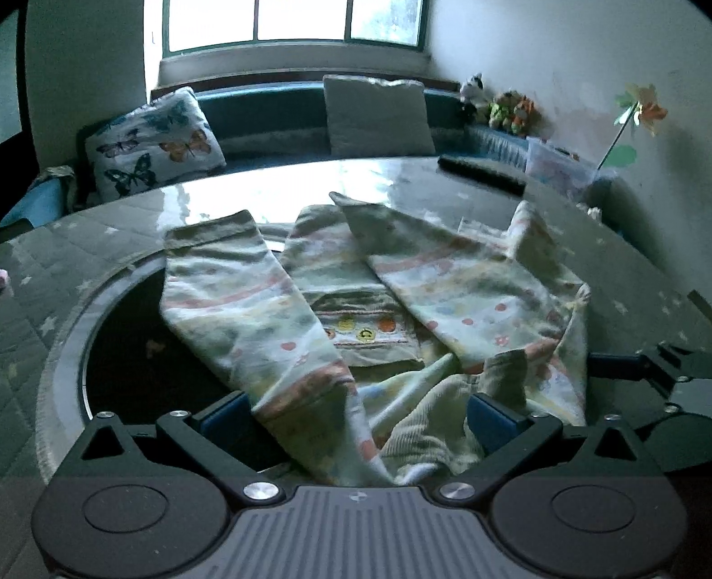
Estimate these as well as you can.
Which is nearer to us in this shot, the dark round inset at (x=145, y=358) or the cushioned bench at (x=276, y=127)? the dark round inset
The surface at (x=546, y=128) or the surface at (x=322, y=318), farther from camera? the surface at (x=546, y=128)
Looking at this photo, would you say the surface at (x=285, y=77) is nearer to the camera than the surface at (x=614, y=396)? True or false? false
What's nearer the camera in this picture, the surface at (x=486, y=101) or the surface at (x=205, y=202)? the surface at (x=205, y=202)
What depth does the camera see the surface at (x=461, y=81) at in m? 2.09m
